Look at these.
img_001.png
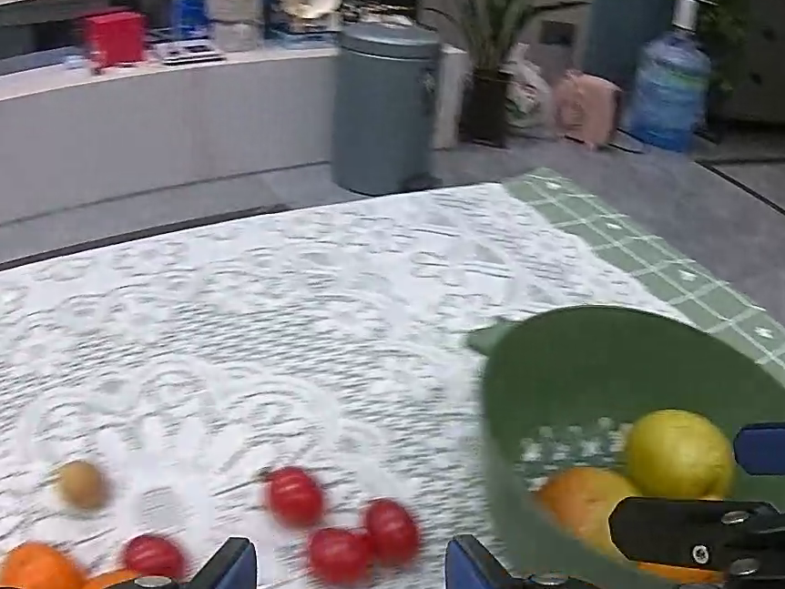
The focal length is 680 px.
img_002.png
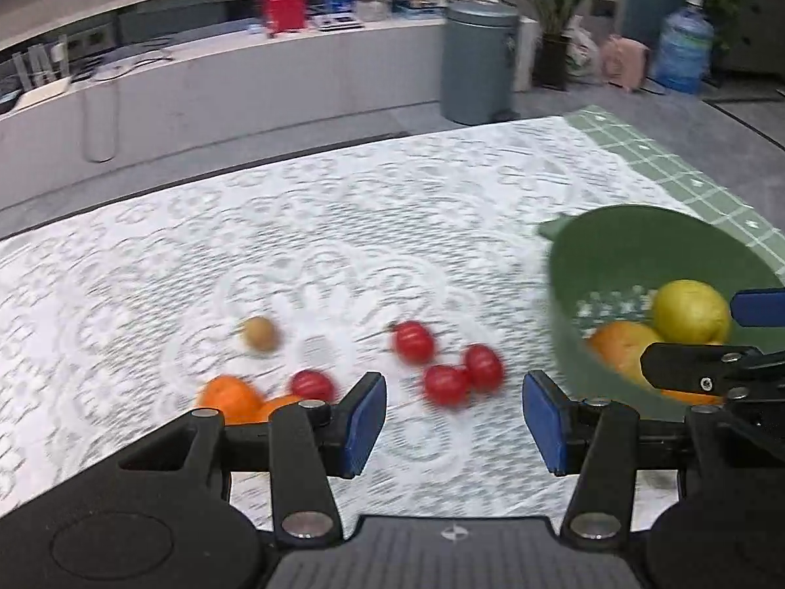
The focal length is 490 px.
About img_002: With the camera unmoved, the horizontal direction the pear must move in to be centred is left.
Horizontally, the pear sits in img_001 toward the right.
